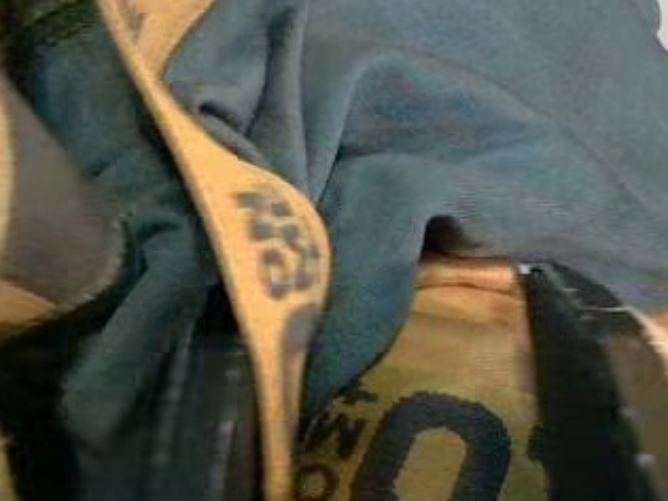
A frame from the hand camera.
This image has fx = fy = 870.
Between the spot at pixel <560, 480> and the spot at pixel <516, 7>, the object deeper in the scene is the spot at pixel <516, 7>.
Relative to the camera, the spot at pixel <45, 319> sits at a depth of ten centimetres.
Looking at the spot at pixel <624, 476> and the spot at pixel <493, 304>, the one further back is the spot at pixel <493, 304>.
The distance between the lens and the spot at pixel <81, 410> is nine centimetres.
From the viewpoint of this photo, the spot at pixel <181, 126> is ten centimetres away.
